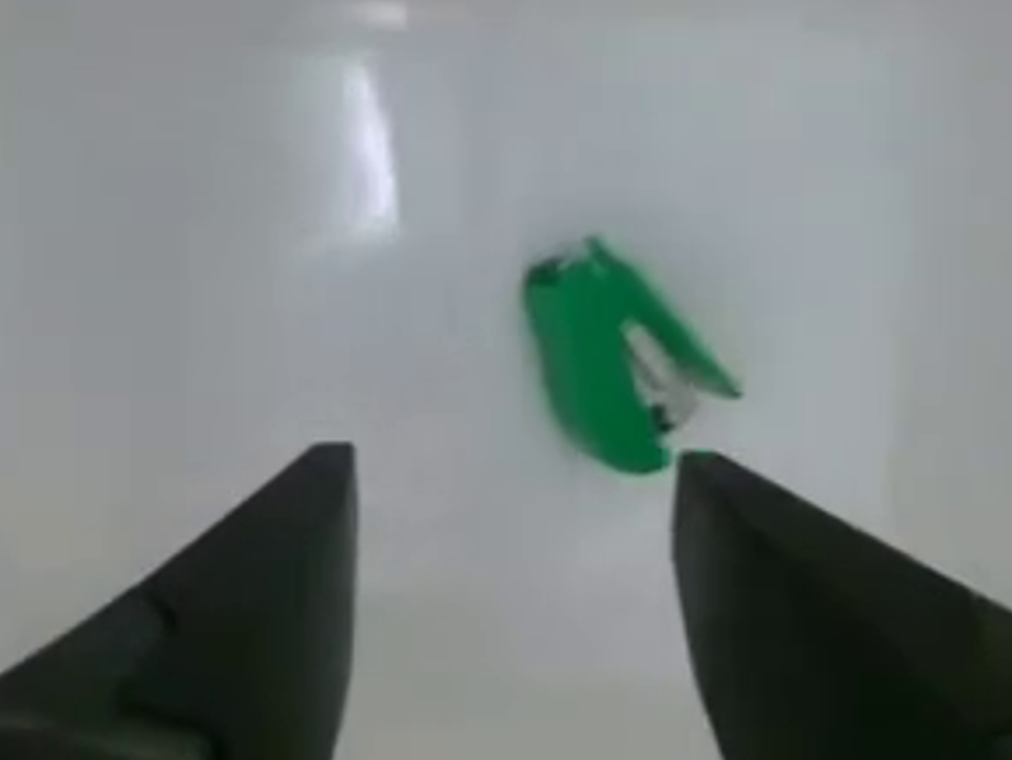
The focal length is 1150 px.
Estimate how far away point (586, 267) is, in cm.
19.5
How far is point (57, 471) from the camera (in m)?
0.195
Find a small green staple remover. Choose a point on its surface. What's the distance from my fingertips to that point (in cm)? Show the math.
Where the fingertips would meet: pixel (525, 501), depth: about 10.9 cm
Small green staple remover: pixel (621, 358), depth: about 19.4 cm
Forward = object depth - fingertip depth = 19.4 - 10.9 = 8.5 cm
Right of the fingertips: about 2.5 cm
Down from the fingertips: about -1.0 cm
Straight-line distance = sqrt(forward^2 + right^2 + down^2) = sqrt(8.5^2 + 2.5^2 + (-1.0)^2) = 8.9 cm
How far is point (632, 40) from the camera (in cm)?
20.5
